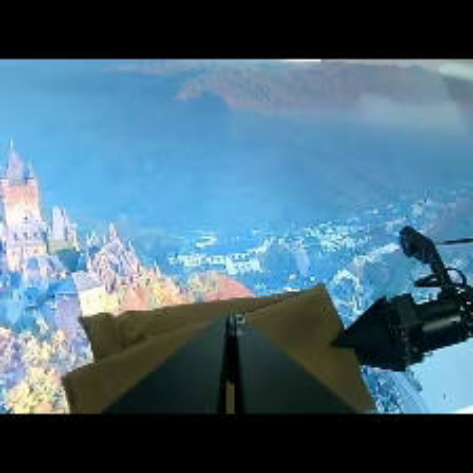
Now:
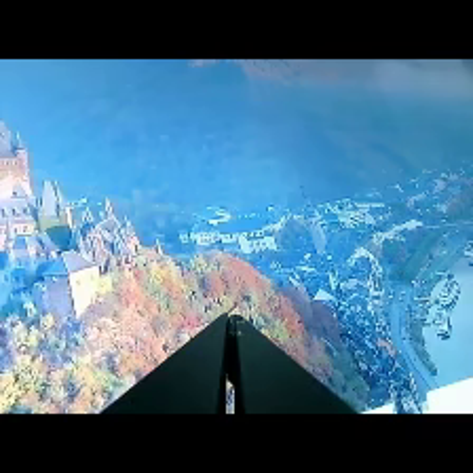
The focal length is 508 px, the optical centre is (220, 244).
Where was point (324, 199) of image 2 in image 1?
[305, 223]
